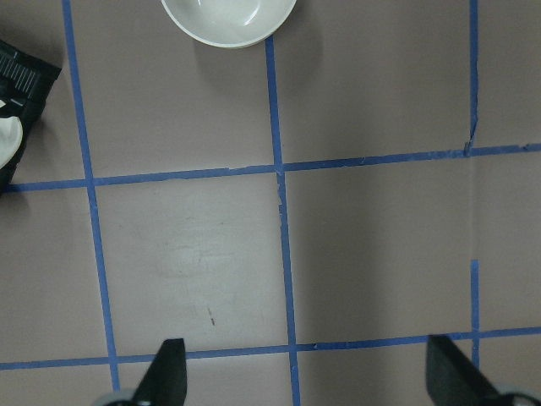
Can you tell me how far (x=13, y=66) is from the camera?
456 mm

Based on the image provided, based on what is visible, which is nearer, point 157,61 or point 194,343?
point 157,61

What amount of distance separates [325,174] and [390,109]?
0.112m

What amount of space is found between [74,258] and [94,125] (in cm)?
17.3

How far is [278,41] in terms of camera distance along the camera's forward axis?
471mm

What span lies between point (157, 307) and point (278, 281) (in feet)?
0.534

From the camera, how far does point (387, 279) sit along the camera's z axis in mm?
506

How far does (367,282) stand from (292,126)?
0.222 meters

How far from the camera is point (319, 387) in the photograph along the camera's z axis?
0.526m

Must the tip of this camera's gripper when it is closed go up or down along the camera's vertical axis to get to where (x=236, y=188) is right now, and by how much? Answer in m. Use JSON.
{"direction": "up", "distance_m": 0.078}

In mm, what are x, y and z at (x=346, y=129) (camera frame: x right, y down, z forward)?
(90, -92, 483)

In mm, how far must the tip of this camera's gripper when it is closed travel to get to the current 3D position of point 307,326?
372

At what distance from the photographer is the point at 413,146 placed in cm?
48.3

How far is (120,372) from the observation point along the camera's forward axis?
1.730ft

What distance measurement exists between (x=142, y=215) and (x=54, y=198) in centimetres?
11.4

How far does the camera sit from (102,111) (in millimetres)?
484

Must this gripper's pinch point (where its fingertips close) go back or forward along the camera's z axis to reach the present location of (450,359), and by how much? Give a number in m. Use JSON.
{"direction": "back", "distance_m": 0.035}

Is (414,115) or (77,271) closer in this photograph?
(414,115)

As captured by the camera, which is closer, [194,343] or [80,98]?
[80,98]

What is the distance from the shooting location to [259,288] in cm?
51.0

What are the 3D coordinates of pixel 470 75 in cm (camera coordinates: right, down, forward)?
(23.8, -15.5, 47.2)

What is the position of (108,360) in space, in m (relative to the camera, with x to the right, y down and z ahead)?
(-0.220, 0.210, 0.525)

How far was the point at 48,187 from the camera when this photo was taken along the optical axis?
1.629 feet

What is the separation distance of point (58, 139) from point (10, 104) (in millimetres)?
63

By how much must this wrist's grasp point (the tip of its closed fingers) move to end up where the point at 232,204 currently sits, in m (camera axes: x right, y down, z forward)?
(-0.064, -0.058, 0.337)
